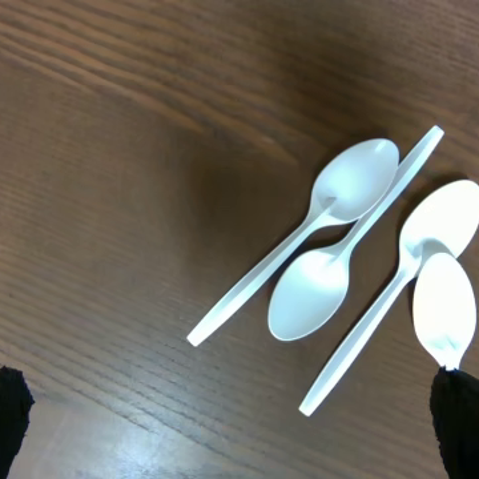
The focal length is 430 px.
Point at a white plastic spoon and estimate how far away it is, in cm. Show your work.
Pixel: (445, 304)
Edge pixels: (413, 311), (475, 311)
Size in pixels = 475 - 413 = 62 px
True size: about 3.7 cm
Distance from the camera = focal length * true size / size in pixels = 430 * 3.7 / 62 = 25.7 cm
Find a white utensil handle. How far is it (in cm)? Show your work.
Pixel: (347, 351)
Edge pixels: (302, 413), (407, 270)
Size in pixels = sqrt((407 - 302)^2 + (413 - 270)^2) = 177 px
True size: about 10.5 cm
Distance from the camera = focal length * true size / size in pixels = 430 * 10.5 / 177 = 25.5 cm
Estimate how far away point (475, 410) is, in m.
0.08
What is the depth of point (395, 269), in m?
0.26
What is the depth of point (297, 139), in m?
0.27
